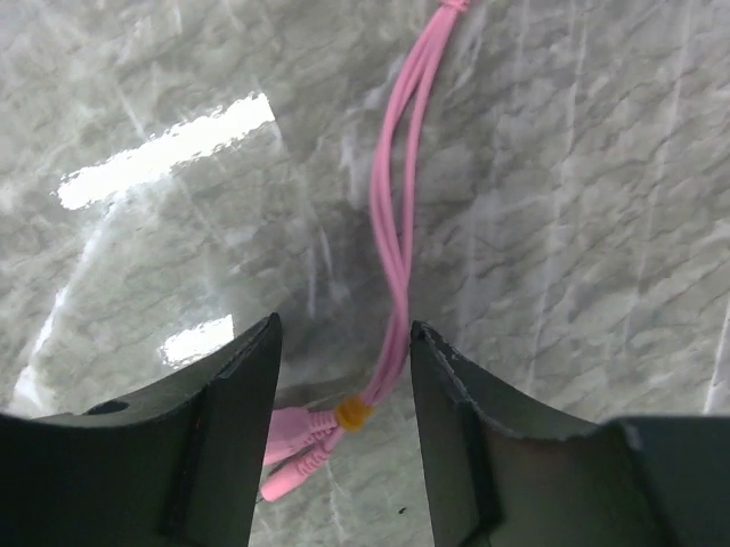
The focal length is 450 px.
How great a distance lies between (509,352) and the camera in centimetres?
16.5

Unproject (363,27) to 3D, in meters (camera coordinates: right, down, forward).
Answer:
(0.000, -0.072, 0.128)

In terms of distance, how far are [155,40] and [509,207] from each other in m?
0.12

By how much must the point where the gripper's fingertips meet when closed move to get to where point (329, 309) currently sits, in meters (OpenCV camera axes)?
(-0.006, -0.006, 0.004)

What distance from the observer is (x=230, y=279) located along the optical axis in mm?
147

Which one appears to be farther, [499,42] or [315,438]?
[315,438]

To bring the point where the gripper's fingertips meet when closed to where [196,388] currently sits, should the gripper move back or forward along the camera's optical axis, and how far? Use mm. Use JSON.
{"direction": "back", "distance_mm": 64}

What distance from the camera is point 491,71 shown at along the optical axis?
0.14m

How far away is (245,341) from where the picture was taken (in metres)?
0.12

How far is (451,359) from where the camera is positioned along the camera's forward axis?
0.11m

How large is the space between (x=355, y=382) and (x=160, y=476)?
103 mm

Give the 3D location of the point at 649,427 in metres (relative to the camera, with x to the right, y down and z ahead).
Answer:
(0.021, 0.011, 0.032)

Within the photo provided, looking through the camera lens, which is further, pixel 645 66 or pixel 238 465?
pixel 645 66

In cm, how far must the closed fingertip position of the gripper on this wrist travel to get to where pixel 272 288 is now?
2.8

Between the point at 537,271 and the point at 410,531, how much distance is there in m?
0.12

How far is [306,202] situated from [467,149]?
5.4 cm

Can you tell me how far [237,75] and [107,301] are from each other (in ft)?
0.27

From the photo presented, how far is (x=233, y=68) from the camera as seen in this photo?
0.421ft

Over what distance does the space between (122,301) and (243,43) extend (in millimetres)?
90

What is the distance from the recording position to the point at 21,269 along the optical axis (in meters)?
0.14

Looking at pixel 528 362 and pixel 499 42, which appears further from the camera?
pixel 528 362

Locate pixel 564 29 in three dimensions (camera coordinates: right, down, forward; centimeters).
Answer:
(6.0, -7.5, 13.3)

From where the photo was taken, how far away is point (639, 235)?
156 mm

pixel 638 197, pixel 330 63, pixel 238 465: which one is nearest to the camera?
pixel 238 465

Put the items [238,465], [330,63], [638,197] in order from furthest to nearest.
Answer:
[638,197], [330,63], [238,465]

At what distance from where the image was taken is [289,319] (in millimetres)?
153

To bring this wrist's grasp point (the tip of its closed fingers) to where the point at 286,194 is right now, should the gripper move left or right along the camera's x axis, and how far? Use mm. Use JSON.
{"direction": "left", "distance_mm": 18}
